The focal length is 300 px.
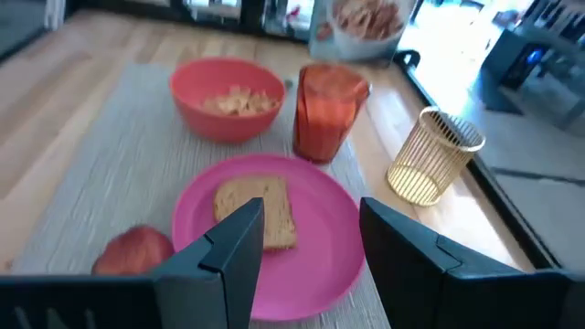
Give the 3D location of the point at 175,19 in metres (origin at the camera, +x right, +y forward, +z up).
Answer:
(-0.282, 0.719, 0.356)

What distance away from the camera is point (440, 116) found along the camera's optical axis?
39.5cm

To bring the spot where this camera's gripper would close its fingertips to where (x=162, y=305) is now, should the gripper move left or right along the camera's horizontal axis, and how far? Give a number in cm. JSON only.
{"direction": "left", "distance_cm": 2.6}

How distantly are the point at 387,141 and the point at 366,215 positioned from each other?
457 mm

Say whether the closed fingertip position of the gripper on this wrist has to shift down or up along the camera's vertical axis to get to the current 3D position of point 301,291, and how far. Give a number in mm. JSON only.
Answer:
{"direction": "down", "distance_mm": 101}

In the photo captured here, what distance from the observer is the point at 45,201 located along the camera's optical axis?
307mm

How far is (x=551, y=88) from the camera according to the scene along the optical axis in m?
3.33

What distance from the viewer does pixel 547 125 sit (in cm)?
280.8

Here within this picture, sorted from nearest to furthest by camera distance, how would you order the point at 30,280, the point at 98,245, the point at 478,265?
1. the point at 30,280
2. the point at 478,265
3. the point at 98,245

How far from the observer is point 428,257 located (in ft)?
0.21

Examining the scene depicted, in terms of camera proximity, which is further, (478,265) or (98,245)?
(98,245)

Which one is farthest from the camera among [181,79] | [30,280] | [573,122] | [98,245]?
[573,122]

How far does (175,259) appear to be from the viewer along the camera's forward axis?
0.206ft

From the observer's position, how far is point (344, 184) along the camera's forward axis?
0.42 metres

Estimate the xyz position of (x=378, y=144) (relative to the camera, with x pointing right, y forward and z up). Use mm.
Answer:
(153, 514, 35)

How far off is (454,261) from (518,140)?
3.07 m

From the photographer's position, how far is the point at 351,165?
45.4cm

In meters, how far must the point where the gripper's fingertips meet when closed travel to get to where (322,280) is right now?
0.20

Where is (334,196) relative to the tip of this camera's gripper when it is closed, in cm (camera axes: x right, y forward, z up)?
(4.1, 24.8, -2.0)

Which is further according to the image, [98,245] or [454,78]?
[454,78]

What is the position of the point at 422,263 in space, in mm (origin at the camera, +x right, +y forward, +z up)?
(30, 66, -22)

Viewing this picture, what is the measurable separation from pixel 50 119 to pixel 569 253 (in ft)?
7.35

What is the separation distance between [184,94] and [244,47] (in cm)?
34.0

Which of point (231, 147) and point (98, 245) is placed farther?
point (231, 147)

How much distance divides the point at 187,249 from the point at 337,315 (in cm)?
25.4

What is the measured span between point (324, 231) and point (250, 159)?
128 millimetres

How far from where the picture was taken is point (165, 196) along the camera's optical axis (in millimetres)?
343
